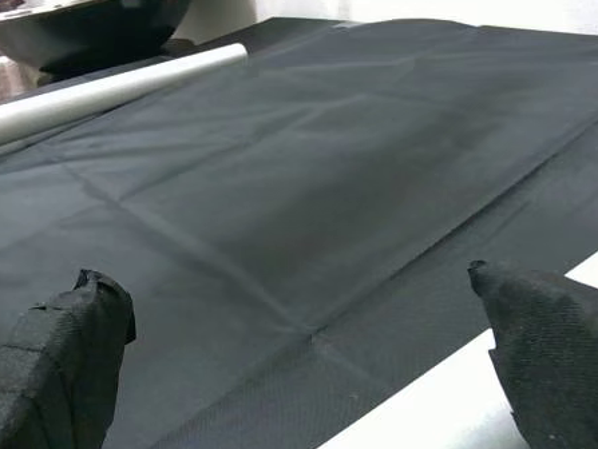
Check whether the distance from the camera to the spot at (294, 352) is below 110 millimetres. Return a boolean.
false
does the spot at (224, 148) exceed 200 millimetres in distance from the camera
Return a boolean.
true
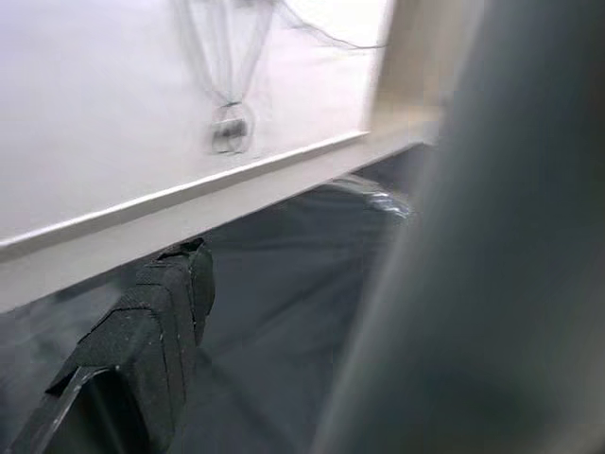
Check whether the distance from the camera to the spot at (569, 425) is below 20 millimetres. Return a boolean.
false
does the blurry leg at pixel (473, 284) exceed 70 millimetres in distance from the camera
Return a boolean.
false
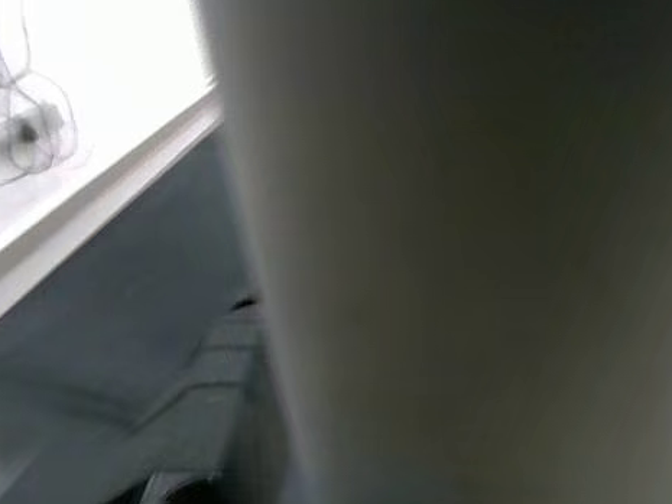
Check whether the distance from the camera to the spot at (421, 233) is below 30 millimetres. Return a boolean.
false
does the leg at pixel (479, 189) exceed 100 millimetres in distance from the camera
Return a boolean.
false
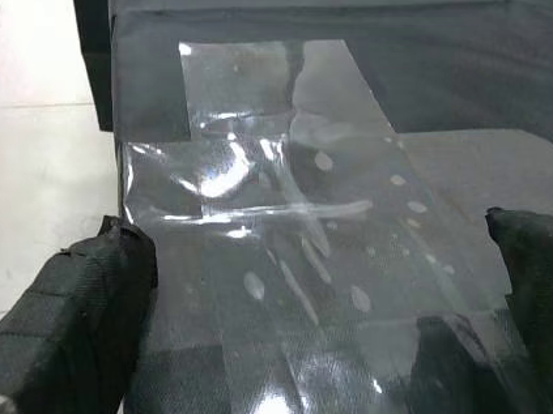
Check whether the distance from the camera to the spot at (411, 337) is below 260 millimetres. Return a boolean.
true
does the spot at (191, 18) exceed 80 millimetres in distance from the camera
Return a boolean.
true
